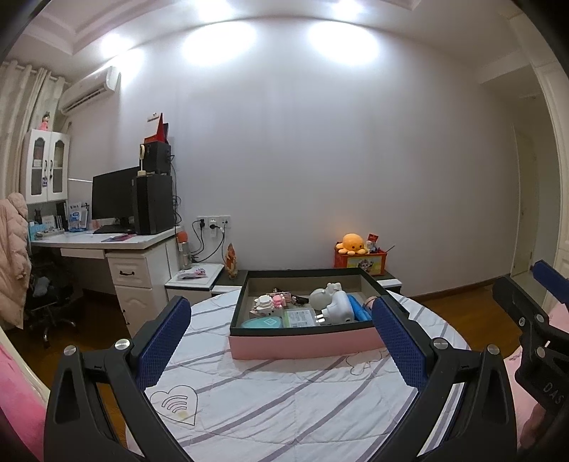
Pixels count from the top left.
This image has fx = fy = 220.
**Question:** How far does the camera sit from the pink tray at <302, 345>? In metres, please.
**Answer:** 0.28

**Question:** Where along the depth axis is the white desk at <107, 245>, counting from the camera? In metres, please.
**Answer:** 0.95

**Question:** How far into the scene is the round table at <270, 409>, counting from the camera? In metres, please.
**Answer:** 0.19

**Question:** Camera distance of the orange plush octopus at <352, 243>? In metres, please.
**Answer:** 1.33

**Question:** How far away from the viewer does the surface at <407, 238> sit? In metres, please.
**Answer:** 1.54

